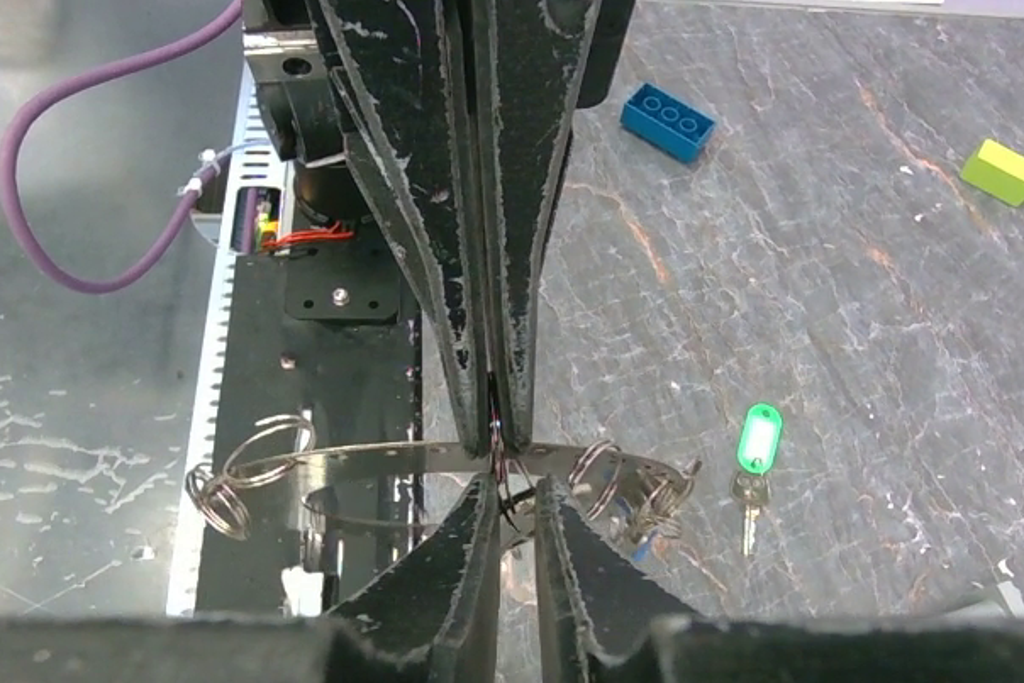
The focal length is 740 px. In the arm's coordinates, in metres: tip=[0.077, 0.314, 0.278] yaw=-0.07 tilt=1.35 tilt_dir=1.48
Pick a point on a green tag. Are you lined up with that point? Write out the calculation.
Green tag: pixel (760, 422)
Spot straight below the gripper: (466, 659)
Error right in the image ~ 0.178 m
Error up in the image ~ 0.144 m
Image right, in the arm's axes = (cos(yaw), sin(yaw)) = (cos(-0.07), sin(-0.07)) = (0.998, -0.070)
Image up, in the arm's axes = (-sin(yaw), cos(yaw)) = (0.070, 0.998)
Move = error right * image right + error up * image up = 0.178 * (0.998, -0.070) + 0.144 * (0.070, 0.998) = (0.188, 0.131) m
New position = tip + move = (0.077, 0.314) + (0.188, 0.131) = (0.265, 0.445) m
Length of the move = sqrt(0.188**2 + 0.131**2) = 0.229 m
Lined up (within 0.02 m)? 0.229 >= 0.02, so no
